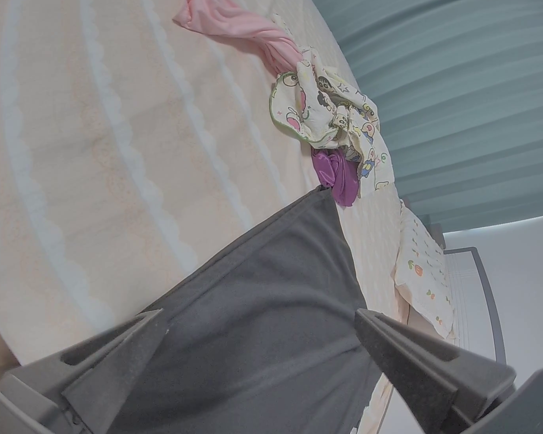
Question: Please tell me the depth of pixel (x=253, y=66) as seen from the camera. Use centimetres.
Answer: 26.5 cm.

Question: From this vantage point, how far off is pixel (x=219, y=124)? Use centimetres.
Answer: 20.3 cm.

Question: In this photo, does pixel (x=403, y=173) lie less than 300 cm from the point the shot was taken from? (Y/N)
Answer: Y.

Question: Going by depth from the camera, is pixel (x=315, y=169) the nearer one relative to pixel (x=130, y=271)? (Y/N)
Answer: N.

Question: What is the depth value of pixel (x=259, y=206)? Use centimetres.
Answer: 22.8 cm.

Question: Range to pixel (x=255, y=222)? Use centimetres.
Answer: 21.9 cm.

